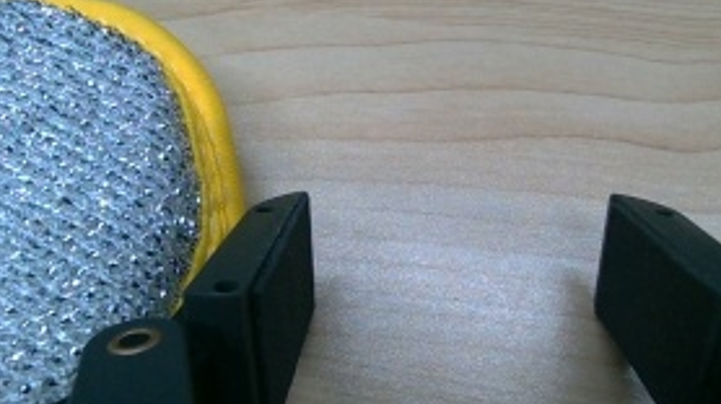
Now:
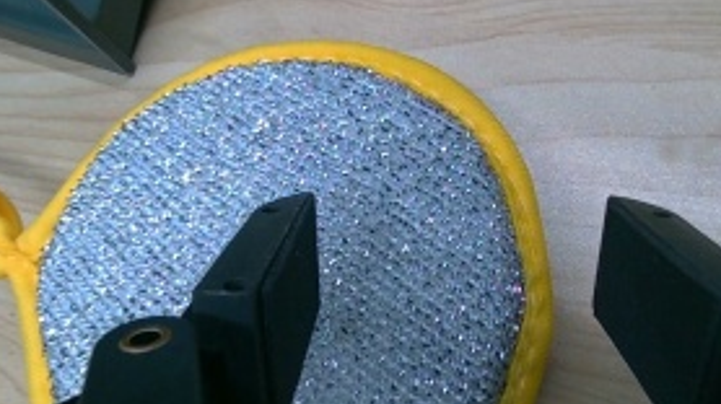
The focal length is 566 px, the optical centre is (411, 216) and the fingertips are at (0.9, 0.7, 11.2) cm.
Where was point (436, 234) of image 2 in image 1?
[83, 147]
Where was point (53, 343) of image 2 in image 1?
out of view
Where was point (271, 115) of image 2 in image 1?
out of view
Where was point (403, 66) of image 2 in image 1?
[94, 6]
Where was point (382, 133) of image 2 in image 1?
[37, 53]
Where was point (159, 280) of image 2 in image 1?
out of view
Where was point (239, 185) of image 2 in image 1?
out of view
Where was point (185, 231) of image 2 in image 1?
out of view
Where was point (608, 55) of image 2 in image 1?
[336, 24]
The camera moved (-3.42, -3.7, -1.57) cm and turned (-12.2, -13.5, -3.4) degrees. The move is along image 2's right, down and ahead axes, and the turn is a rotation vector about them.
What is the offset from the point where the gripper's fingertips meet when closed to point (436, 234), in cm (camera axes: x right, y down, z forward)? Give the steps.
Same point in image 1: (83, 147)
Lens distortion: small
Without the rotation = (83, 147) rotated by (12.2, 13.5, 3.4) degrees = (239, 18)
Shift in y = 18 − 234 = -216 px
Pixels from centre = 18 − 216 = -198 px
Depth = (focal length × move down − pixels from centre × move ahead) ÷ shift = (566 × (-3.7) − (-198) × (-1.57)) ÷ (-216) = (-2094.2 − 310.86) ÷ (-216) = -2405.06 ÷ (-216) = 11.1 cm
Right of the camera = (x − centre x) × depth ÷ focal length = (436 − 411) × 11.1 ÷ 566 = 0.5 cm
Down from the camera = (y − centre y) × depth ÷ focal length = (234 − 216) × 11.1 ÷ 566 = 0.4 cm
From the fingertips = (right, down, depth) − fingertips = (0.5, 0.4, 11.1) − (0.9, 0.7, 11.2) = (-0.4, -0.3, -0.1) cm
Between the fingers? yes
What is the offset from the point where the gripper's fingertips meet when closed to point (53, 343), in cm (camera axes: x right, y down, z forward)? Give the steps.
Same point in image 1: out of view, so can't triangulate
Estimated depth ≈ 11.8 cm
Right of the camera = (x − centre x) × depth ÷ focal length = (53 − 411) × 11.8 ÷ 566 = -7.5 cm
Down from the camera = (y − centre y) × depth ÷ focal length = (343 − 216) × 11.8 ÷ 566 = 2.6 cm
From the fingertips = (right, down, depth) − fingertips = (-7.5, 2.6, 11.8) − (0.9, 0.7, 11.2) = (-8.4, 1.9, 0.6) cm
Between the fingers? no
